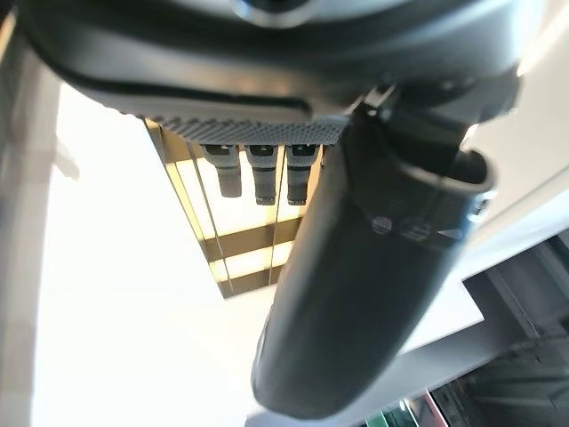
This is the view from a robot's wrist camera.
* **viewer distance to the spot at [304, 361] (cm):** 8
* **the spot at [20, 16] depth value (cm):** 4
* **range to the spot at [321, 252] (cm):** 6
